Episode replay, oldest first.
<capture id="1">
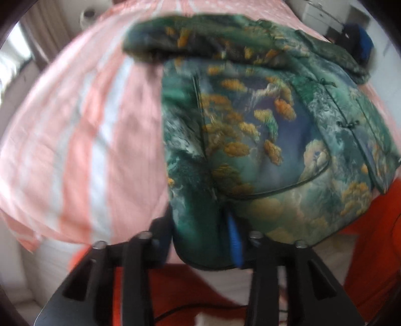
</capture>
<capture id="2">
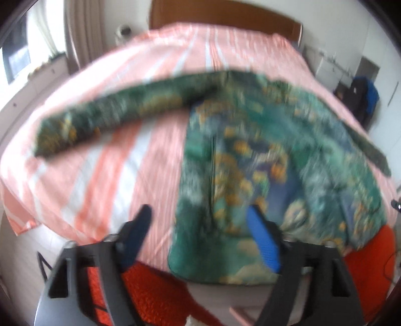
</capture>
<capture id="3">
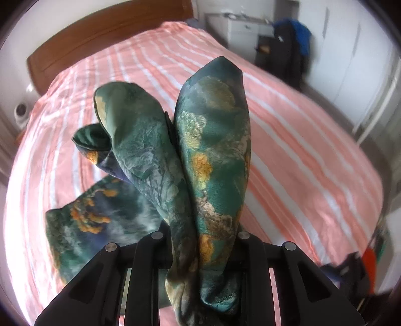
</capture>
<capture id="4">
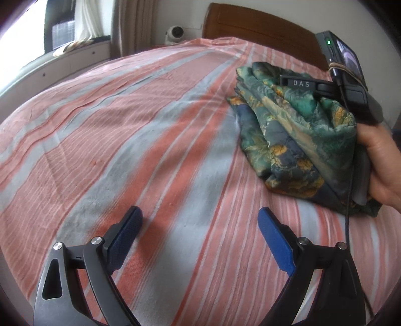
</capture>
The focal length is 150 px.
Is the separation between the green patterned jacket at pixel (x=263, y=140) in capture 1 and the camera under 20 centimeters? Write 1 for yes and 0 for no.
1
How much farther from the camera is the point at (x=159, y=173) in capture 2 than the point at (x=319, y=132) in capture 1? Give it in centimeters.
7.4
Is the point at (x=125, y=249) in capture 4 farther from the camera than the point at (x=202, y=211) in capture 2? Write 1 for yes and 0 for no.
0
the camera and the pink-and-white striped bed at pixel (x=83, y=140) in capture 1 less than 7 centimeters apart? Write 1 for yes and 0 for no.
0
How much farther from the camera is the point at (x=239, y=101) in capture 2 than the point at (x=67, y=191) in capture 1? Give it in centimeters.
17.9
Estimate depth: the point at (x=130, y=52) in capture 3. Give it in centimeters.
91.8
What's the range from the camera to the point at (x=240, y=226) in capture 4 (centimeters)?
10.4
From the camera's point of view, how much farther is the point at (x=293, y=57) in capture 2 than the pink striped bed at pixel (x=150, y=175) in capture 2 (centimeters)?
94.2
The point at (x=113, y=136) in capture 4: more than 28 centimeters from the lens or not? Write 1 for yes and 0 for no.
0
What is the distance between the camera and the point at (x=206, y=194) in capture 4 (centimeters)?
11.9
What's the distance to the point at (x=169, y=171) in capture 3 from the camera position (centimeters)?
8.4
